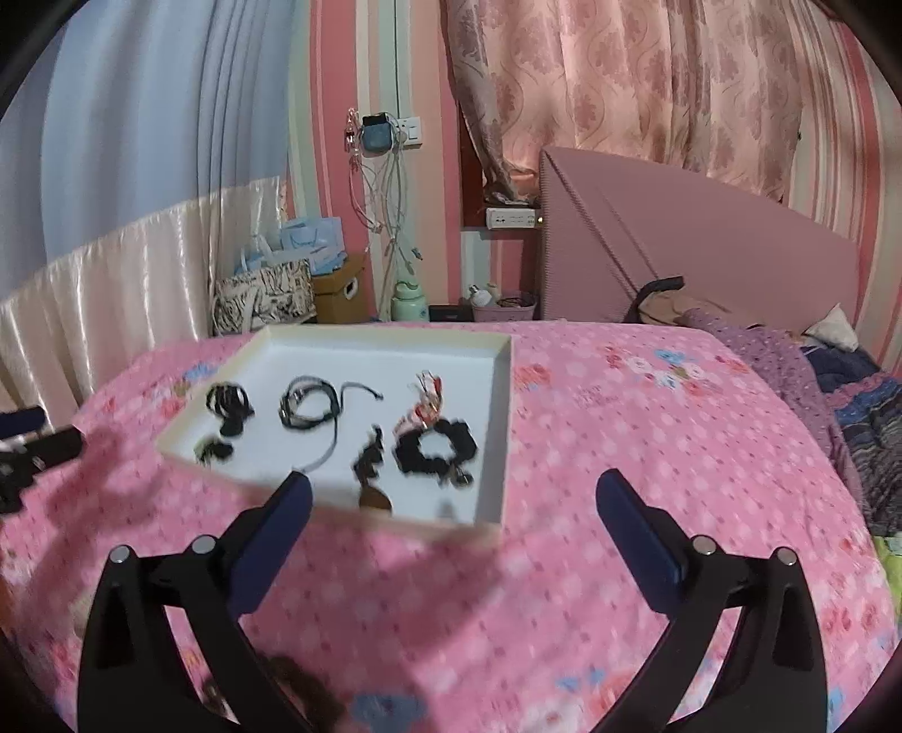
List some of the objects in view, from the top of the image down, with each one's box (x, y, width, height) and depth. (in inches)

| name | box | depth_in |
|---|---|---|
| white power strip | [486, 207, 55, 22] | 37.1 |
| blue plastic bag | [280, 217, 67, 59] | 37.1 |
| brown cardboard box | [312, 253, 57, 71] | 34.9 |
| patterned tote bag | [213, 260, 103, 75] | 26.3 |
| green water bottle | [391, 279, 38, 43] | 41.1 |
| pink plastic basket | [472, 292, 64, 30] | 40.7 |
| white shallow box | [157, 325, 355, 213] | 15.2 |
| coiled black cable | [278, 375, 106, 98] | 14.4 |
| black hair clip | [206, 383, 49, 55] | 11.6 |
| black scrunchie | [393, 418, 84, 70] | 10.7 |
| black hair clip | [352, 425, 40, 88] | 10.3 |
| black hair clip | [194, 437, 40, 29] | 10.2 |

